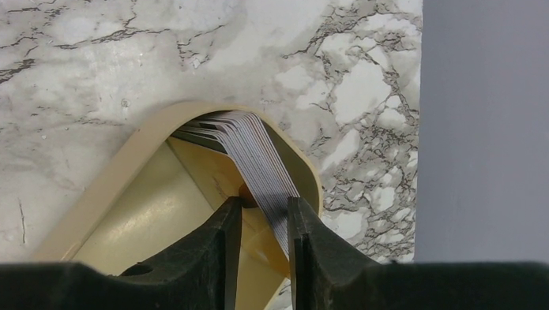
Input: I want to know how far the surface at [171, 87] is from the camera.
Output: Approximately 0.171 m.
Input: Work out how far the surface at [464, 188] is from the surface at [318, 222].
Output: Close to 0.264 m.
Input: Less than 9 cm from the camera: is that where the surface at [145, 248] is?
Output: No.
